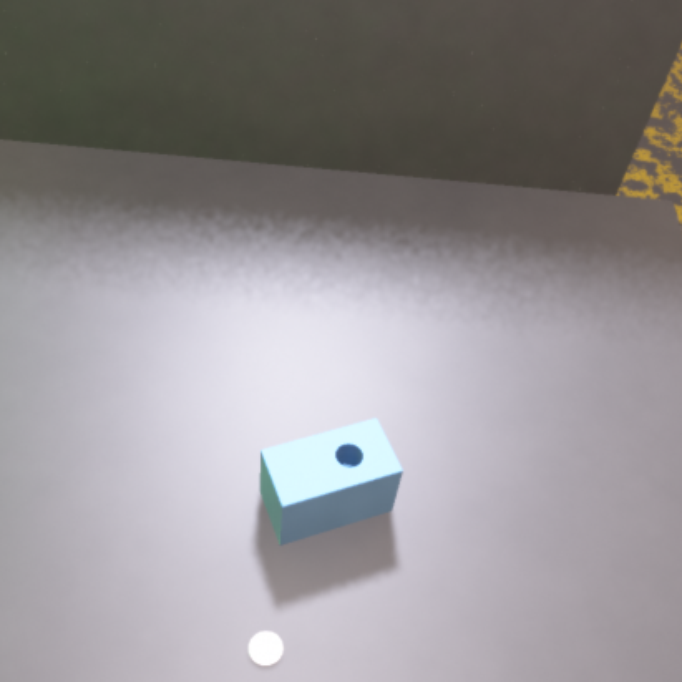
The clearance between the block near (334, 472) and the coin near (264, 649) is 5.8 centimeters.
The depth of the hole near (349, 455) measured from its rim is 2.5 centimeters.
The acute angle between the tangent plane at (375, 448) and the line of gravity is 90°.
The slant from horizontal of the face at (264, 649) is 0°.
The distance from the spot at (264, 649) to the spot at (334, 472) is 11.4 centimeters.
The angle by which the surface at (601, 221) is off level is 0°.
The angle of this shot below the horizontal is 50°.
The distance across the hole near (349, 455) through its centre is 1.8 centimeters.
